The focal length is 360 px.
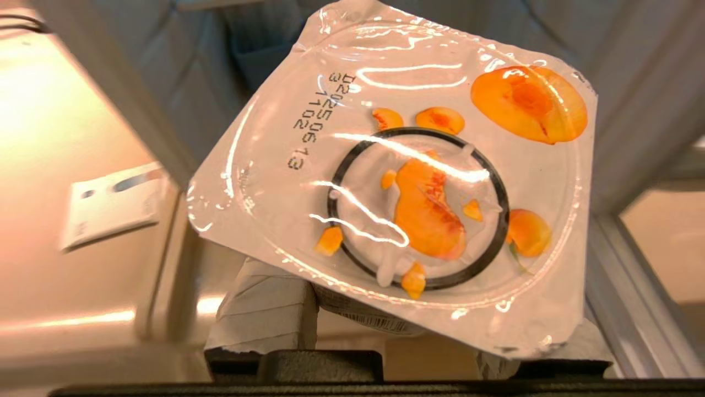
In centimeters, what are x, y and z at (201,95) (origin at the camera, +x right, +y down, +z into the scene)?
(-14.0, -9.4, 32.7)

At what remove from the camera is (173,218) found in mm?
382

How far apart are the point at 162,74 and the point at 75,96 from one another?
0.41 meters

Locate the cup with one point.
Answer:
(407, 187)

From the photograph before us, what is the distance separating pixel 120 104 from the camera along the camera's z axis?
24.7 centimetres

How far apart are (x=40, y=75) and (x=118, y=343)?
516 millimetres

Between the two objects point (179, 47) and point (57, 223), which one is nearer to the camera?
point (179, 47)

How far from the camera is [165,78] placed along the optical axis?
0.899ft

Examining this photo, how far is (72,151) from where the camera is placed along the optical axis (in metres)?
0.48

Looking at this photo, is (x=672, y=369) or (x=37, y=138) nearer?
(x=672, y=369)

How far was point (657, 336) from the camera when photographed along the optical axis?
24.5 centimetres

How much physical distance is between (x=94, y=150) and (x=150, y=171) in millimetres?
106

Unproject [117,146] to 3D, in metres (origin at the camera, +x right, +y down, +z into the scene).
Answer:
(-0.321, -0.070, 0.483)

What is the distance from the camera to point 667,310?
25.3 centimetres

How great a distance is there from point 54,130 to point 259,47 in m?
0.36

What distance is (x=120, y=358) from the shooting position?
0.34 meters

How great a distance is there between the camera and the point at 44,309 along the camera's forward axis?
0.36 metres

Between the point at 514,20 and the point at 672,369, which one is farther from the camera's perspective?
the point at 514,20
